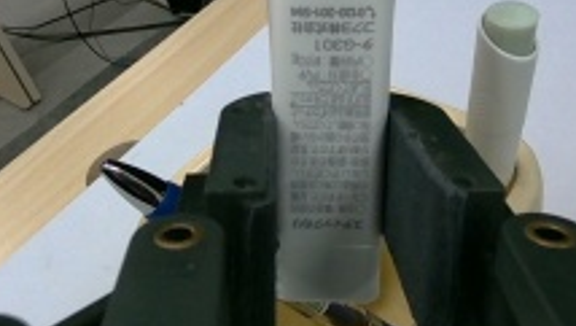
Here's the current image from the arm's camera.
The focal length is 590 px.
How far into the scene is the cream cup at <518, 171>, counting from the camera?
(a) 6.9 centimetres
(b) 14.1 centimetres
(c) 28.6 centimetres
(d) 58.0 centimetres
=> (b)
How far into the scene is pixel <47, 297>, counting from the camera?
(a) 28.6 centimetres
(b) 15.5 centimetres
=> (a)
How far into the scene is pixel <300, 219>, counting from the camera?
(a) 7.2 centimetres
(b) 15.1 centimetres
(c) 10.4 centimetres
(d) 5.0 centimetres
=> (c)
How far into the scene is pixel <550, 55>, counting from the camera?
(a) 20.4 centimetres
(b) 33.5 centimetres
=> (b)
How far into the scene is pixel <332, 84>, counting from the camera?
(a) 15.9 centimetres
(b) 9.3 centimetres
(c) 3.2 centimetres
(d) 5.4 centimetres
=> (b)
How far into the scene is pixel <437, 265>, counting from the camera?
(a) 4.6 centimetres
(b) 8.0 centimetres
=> (b)
